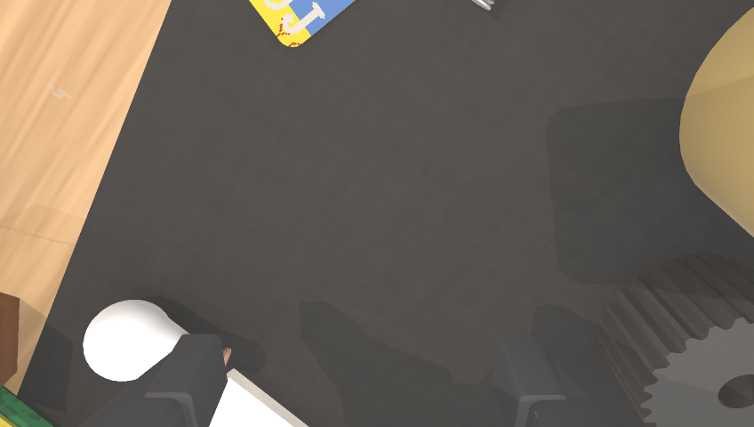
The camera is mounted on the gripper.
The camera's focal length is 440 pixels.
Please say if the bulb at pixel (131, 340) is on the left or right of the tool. left
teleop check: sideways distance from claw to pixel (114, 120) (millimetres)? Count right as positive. -57
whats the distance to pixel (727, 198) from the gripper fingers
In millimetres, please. 78
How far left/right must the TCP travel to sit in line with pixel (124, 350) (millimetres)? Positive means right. -57
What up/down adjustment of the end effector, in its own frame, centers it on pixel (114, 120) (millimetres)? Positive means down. -42
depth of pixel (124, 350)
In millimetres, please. 105
